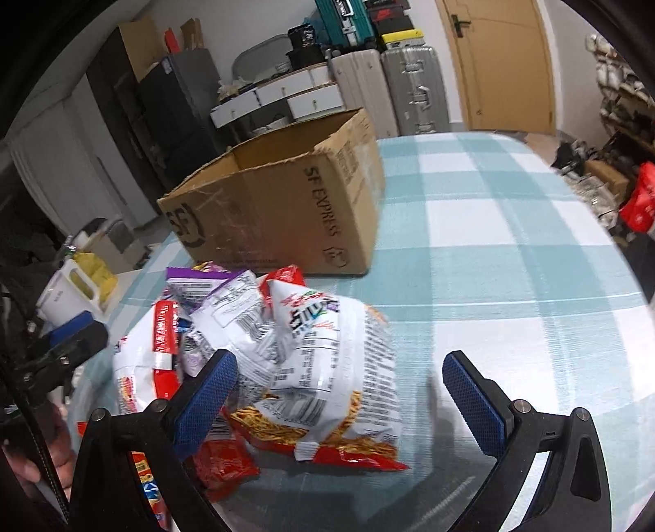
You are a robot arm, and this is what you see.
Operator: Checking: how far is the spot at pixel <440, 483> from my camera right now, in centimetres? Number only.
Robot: 9.2
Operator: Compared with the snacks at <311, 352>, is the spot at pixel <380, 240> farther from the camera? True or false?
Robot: true
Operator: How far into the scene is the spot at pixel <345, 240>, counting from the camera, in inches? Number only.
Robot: 7.7
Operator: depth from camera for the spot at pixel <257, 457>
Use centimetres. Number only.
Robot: 12.7
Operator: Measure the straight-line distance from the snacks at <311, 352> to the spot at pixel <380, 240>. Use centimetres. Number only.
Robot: 15.6
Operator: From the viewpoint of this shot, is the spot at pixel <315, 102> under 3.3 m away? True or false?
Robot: true
